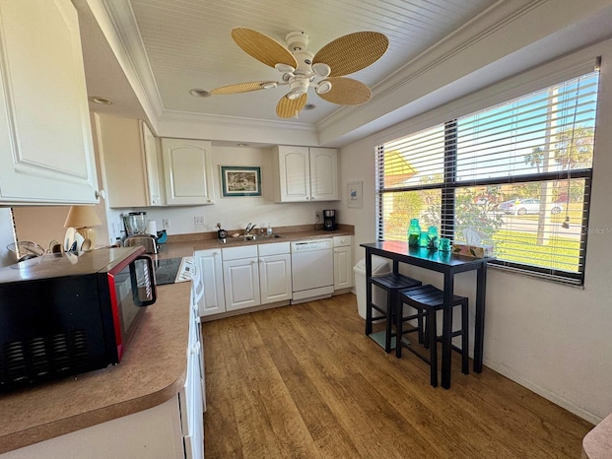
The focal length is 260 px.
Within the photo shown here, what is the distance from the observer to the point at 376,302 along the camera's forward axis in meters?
2.66

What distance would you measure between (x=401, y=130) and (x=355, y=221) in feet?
4.19

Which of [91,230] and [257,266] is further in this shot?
[257,266]

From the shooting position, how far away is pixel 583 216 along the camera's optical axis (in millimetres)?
1463

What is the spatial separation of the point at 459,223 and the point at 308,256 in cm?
172

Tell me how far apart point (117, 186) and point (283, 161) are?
180cm

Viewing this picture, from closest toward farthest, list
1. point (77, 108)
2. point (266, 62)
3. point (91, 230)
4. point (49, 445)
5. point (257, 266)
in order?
1. point (49, 445)
2. point (77, 108)
3. point (266, 62)
4. point (91, 230)
5. point (257, 266)

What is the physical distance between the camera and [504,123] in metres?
1.81

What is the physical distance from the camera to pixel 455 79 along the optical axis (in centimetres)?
171

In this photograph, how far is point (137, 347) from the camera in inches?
34.3

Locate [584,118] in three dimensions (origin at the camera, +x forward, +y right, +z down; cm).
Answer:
(144, 154, -61)

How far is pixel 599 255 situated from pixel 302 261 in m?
2.49

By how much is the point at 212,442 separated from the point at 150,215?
2.50 m

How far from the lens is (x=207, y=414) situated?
1632mm

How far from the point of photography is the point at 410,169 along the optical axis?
2635 millimetres

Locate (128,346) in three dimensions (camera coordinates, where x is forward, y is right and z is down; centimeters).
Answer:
(87, -60, 39)

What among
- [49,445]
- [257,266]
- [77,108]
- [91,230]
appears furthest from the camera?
[257,266]

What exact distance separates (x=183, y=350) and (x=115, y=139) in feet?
7.22

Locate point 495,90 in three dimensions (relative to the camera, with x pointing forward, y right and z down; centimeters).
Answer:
(181, 132, -97)

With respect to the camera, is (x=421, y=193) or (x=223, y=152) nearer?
(x=421, y=193)

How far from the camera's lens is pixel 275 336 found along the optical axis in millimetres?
2555

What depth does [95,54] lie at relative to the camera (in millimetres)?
1337

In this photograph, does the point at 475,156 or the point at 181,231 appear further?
the point at 181,231
